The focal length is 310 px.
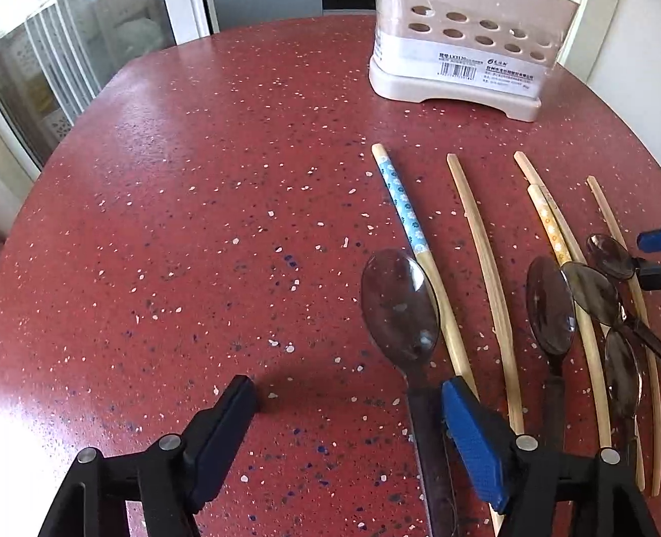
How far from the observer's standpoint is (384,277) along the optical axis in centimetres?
13.7

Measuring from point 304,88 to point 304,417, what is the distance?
0.251 metres

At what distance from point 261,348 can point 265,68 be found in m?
0.286

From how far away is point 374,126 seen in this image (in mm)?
204

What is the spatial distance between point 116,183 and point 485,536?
31.4 cm

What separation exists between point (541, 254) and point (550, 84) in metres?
0.317

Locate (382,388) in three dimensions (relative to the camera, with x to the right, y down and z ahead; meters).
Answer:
(0.021, 0.048, 0.117)

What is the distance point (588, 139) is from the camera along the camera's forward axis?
0.704 feet

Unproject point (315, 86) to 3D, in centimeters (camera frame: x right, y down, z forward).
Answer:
(-1.5, -16.1, 24.1)

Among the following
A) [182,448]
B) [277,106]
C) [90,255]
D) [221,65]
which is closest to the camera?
[182,448]

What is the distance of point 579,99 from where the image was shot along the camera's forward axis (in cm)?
26.7

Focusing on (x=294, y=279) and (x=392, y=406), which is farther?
(x=294, y=279)

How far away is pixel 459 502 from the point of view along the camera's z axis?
0.089 meters

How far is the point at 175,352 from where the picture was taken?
12.9 centimetres

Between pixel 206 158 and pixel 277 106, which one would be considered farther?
pixel 277 106

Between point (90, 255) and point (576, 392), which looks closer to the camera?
point (576, 392)

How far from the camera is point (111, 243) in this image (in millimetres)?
166

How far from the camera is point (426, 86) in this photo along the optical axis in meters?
0.203

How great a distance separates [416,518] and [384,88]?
0.272 meters

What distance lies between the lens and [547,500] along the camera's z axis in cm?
4.1

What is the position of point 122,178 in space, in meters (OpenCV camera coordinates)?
(-0.164, -0.075, 0.199)

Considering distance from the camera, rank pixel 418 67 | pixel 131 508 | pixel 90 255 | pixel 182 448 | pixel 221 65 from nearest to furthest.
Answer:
pixel 182 448, pixel 131 508, pixel 90 255, pixel 418 67, pixel 221 65
